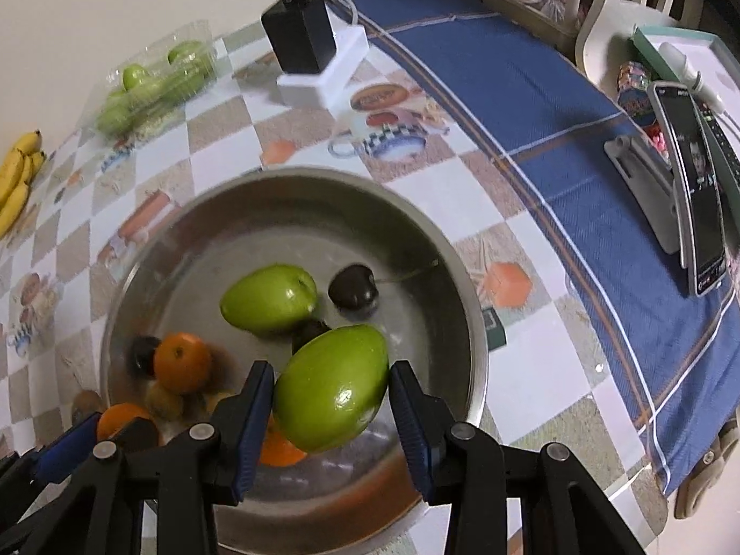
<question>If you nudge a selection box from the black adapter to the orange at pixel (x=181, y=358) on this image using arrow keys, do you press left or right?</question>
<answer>left</answer>
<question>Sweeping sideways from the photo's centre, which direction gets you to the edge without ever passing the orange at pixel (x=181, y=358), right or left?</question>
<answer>right</answer>
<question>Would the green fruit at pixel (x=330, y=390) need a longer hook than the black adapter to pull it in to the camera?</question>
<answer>no</answer>
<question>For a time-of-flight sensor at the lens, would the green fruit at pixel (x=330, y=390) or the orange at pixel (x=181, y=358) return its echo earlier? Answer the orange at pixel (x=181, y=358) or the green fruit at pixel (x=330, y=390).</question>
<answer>the green fruit</answer>
